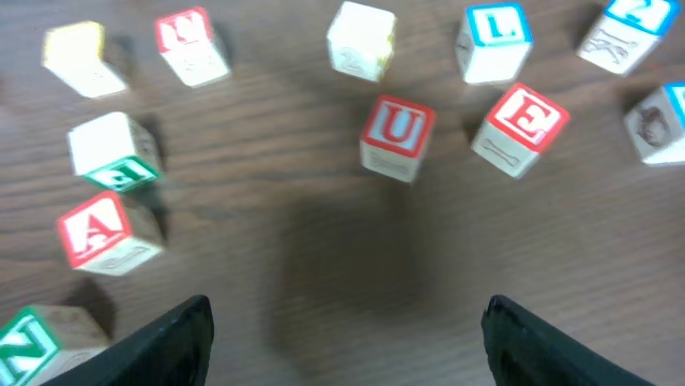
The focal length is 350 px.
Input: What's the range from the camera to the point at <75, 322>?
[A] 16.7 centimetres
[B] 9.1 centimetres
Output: [A] 16.7 centimetres
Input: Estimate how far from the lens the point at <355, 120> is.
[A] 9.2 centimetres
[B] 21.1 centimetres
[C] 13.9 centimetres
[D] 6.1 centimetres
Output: [B] 21.1 centimetres
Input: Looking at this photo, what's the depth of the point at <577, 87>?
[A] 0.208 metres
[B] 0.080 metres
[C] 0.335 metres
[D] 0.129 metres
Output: [A] 0.208 metres
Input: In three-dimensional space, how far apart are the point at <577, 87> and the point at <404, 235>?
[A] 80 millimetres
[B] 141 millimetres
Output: [B] 141 millimetres
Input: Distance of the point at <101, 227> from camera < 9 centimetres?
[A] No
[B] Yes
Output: [A] No
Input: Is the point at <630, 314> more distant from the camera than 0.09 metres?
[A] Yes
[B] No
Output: [A] Yes
